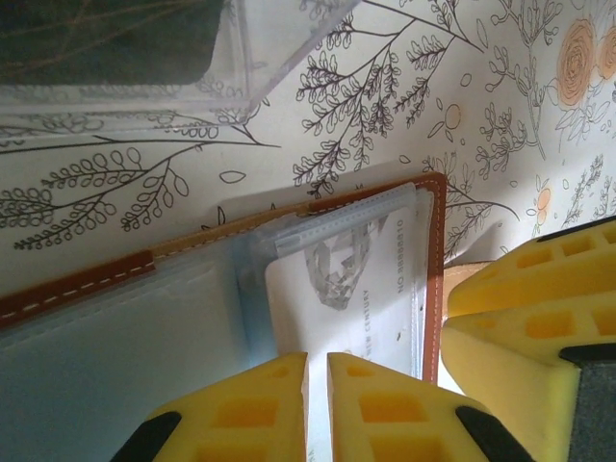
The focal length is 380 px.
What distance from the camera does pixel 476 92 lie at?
139 millimetres

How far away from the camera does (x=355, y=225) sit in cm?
10.1

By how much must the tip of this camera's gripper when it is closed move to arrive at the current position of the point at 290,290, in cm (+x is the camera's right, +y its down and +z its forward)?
(-0.7, -2.0, -0.3)

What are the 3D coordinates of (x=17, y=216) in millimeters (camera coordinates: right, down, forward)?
(-54, -3, 68)

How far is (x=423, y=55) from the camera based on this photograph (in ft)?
0.388

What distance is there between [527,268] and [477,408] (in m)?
0.064

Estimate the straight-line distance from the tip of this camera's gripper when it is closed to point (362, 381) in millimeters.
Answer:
23

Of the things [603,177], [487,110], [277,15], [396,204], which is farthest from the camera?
[603,177]

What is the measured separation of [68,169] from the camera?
0.071m

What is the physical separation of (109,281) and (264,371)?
0.038 m

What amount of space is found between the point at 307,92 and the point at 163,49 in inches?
1.59

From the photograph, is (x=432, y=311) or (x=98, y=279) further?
(x=432, y=311)

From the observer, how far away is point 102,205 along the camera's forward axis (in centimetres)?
7.6

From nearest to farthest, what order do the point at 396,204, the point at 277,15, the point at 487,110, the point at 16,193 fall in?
the point at 16,193, the point at 277,15, the point at 396,204, the point at 487,110

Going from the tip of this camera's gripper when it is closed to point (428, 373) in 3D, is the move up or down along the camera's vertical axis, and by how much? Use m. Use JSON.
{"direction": "down", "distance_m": 0.026}

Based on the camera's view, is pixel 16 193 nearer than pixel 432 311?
Yes

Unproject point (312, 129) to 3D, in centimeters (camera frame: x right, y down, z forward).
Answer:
(0.0, -2.7, 10.1)

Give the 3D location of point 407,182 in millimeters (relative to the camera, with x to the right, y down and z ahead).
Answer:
(32, -17, 126)

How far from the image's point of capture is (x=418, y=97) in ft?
0.398

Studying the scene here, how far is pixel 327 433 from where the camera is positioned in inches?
4.44

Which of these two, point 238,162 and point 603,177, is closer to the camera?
point 238,162

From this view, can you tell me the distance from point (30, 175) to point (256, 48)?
0.054m

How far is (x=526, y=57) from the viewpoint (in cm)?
15.2

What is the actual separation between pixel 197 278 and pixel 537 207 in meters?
0.178

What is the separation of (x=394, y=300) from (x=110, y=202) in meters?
0.086

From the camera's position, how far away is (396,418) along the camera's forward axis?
2.80 inches

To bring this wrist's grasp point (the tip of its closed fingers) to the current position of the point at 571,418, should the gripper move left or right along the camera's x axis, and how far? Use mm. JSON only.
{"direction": "right", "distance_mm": 49}
